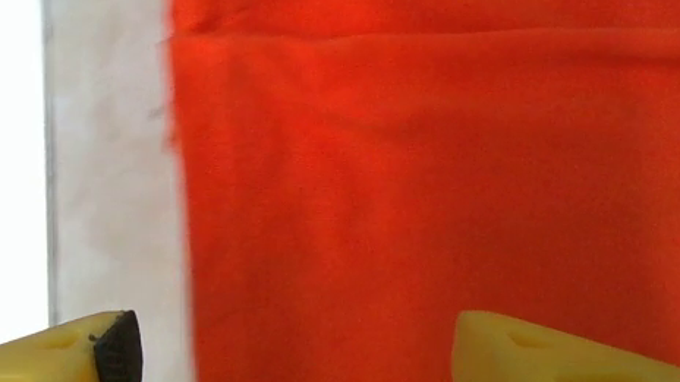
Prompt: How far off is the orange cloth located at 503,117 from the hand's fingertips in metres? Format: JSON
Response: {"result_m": 0.112}

